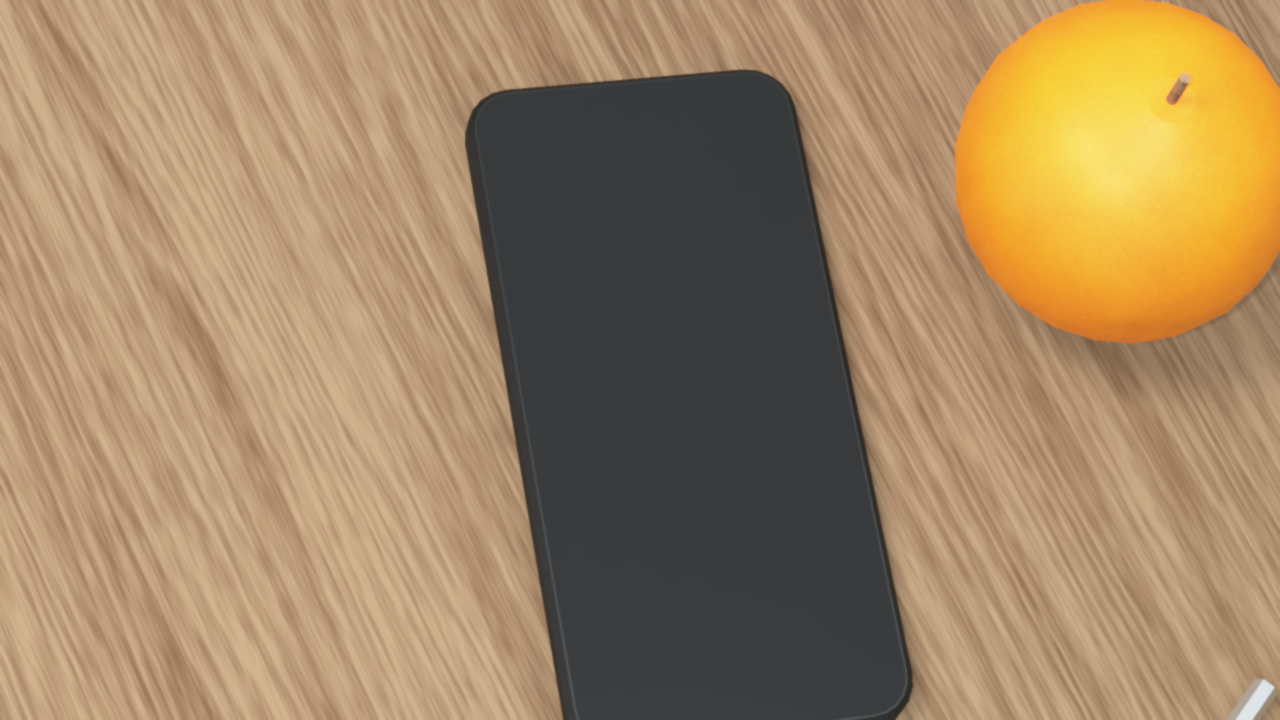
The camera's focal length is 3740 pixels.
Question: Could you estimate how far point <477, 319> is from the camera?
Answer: 32.5in.

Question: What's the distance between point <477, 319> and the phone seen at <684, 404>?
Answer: 2.0in.

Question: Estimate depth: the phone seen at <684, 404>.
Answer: 32.2in.

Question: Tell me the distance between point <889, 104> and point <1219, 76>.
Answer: 3.6in.

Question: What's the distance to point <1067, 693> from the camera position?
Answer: 32.0in.

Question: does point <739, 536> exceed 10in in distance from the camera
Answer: Yes.

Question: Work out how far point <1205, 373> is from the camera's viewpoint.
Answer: 33.4in.

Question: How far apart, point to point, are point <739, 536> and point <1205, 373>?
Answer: 4.7in.

